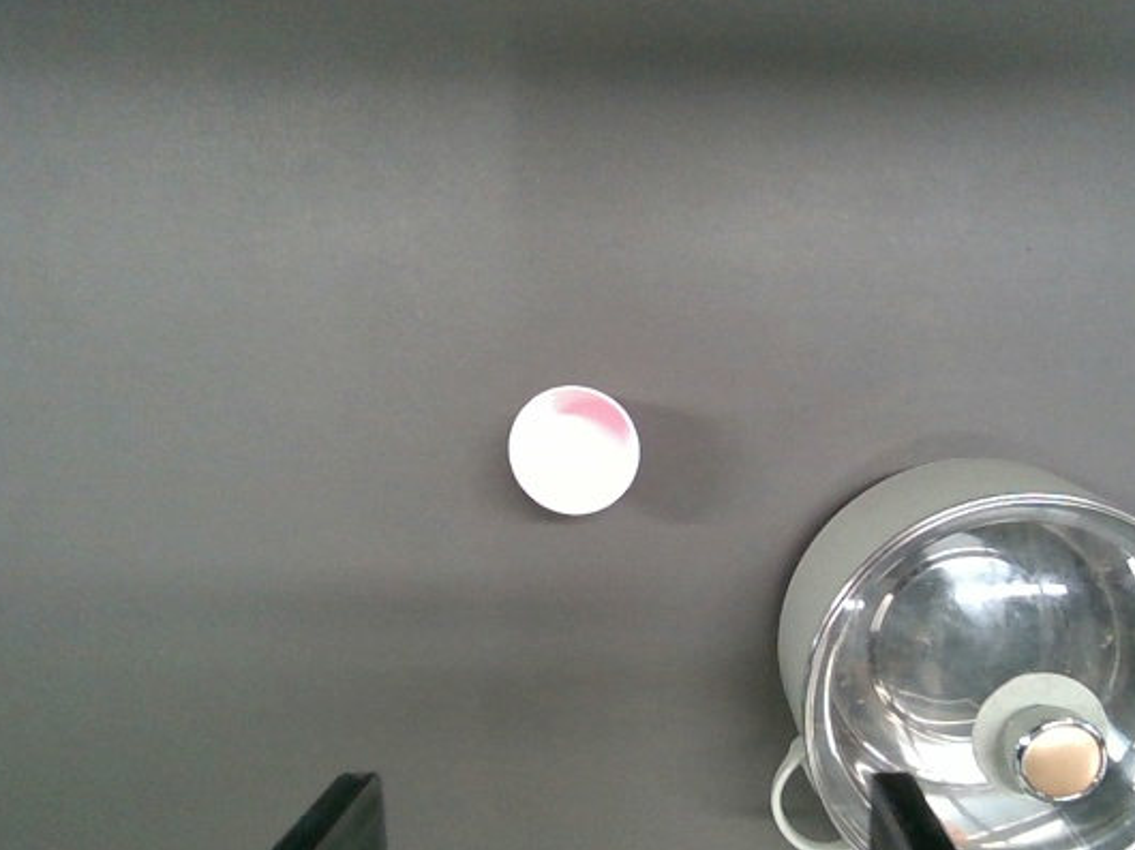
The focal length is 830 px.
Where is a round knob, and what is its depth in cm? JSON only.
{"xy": [1061, 754], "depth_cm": 39.9}
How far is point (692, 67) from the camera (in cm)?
52.2
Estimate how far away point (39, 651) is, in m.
0.608
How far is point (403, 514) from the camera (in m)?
0.582
